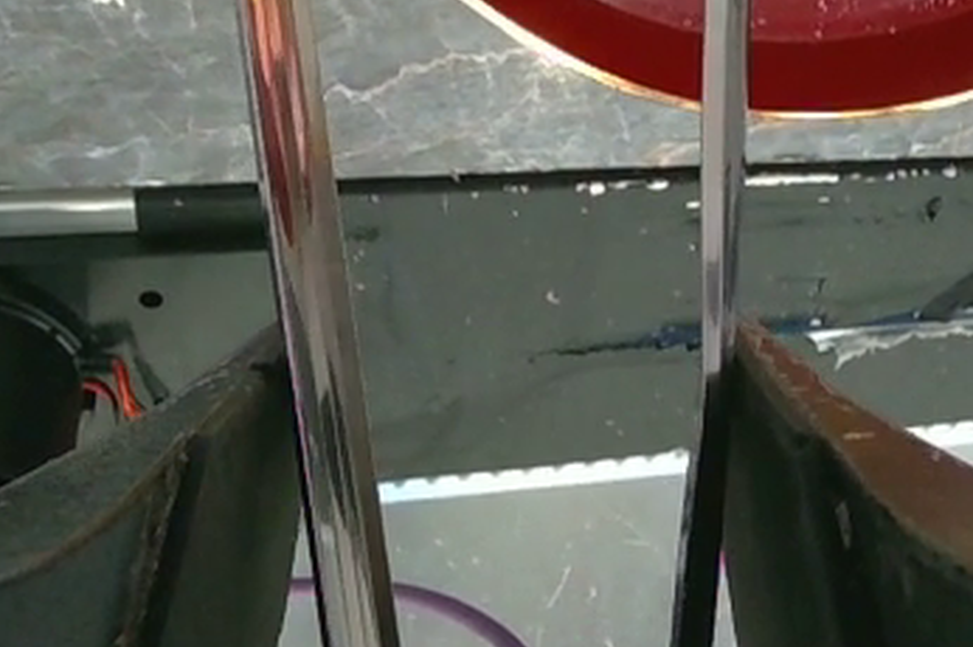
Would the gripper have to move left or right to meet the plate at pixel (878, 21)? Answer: right
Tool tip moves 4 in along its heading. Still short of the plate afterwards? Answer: Yep.
